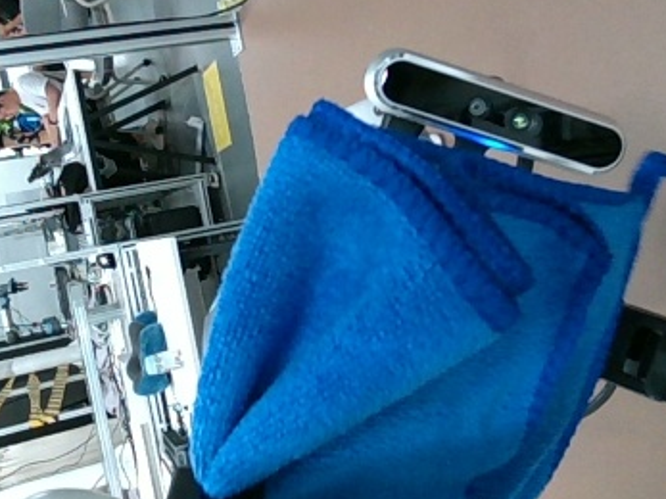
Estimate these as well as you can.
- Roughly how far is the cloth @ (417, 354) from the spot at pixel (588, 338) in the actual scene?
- approximately 0.047m
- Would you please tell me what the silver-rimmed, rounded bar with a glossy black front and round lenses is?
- It is a camera with more than one lens.
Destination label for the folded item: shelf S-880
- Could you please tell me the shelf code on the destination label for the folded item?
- S-880
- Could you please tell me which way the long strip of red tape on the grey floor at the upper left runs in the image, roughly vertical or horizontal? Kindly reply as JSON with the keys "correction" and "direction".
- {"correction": "The strip on the floor is yellow, not red.", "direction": "roughly vertical"}
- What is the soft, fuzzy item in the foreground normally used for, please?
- Wiping and cleaning surfaces
